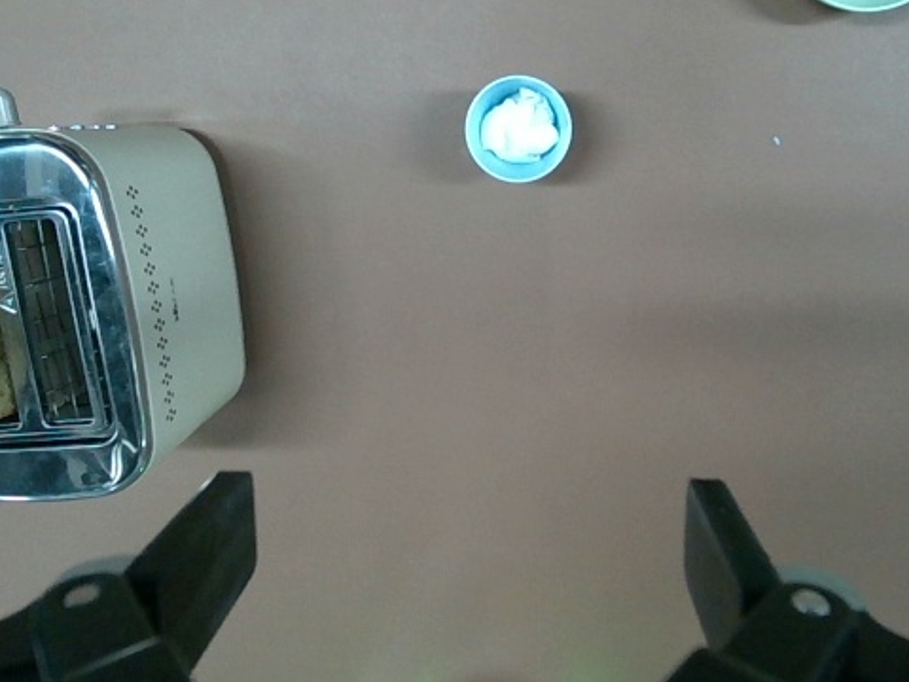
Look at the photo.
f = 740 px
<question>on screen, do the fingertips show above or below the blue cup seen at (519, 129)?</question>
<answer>below</answer>
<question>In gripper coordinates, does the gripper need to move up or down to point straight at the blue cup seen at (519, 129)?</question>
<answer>up</answer>
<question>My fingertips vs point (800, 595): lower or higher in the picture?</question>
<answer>higher</answer>
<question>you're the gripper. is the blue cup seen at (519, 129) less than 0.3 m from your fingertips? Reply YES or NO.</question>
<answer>NO</answer>
